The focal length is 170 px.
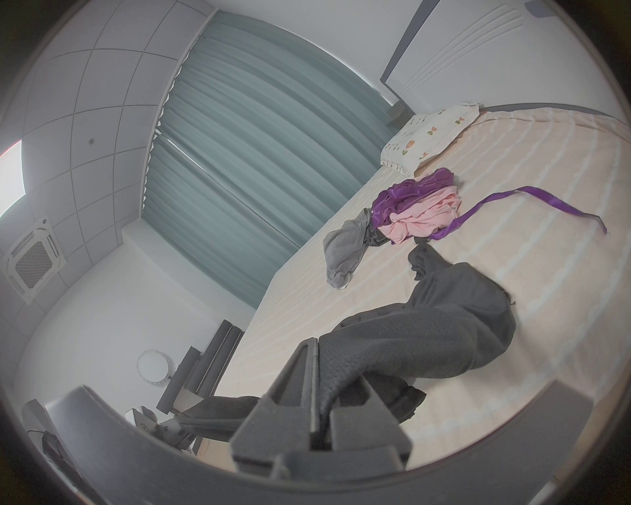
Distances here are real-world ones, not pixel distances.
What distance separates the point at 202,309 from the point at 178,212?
155.0cm

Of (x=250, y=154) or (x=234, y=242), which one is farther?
(x=234, y=242)

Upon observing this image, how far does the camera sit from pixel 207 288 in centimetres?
249.4

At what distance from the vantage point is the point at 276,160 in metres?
1.525

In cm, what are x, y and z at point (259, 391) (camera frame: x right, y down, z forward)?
(-20.5, 50.8, 50.5)

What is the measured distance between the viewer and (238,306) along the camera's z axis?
269.6 centimetres

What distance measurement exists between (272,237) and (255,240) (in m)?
0.252

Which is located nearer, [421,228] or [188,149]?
[421,228]

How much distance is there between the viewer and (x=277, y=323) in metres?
0.813

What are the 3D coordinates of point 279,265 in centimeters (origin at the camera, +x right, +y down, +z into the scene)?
(-47.3, 16.4, 222.2)

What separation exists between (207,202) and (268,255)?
1.040 meters

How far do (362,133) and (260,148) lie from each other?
96.6 centimetres

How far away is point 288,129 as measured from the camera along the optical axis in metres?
1.349

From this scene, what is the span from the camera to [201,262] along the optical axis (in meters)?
2.468

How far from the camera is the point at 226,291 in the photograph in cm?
270.7

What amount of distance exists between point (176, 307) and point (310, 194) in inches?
107.03

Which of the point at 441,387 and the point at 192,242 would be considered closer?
the point at 441,387

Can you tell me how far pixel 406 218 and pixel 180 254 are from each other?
3259mm

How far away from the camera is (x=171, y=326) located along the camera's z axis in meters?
2.023

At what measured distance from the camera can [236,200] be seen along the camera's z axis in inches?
71.15

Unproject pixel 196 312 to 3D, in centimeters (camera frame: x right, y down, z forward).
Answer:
(-199.1, 99.8, 240.6)

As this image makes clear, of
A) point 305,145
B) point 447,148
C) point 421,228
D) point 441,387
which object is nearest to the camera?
point 441,387

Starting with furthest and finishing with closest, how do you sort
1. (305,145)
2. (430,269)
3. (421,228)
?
(305,145) → (421,228) → (430,269)
